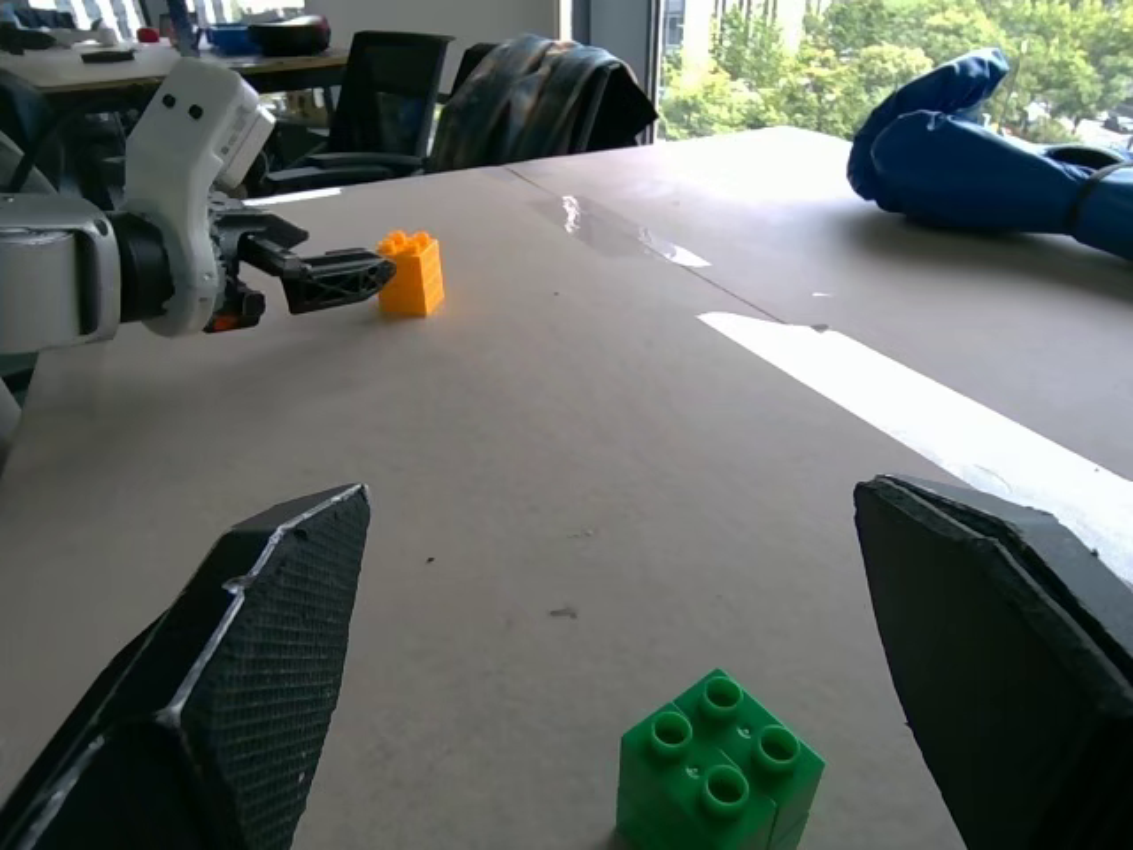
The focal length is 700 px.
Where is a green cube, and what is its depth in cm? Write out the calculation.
Pixel: (717, 778)
Edges: (622, 759), (820, 759)
Span in pixels = 820 - 622 = 198 px
Physical span: about 4.3 cm
Depth = focal length * physical span / span in pixels = 700 * 4.3 / 198 = 15.2 cm
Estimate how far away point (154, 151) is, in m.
0.325
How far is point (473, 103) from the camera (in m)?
1.113
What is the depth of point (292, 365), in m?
0.383
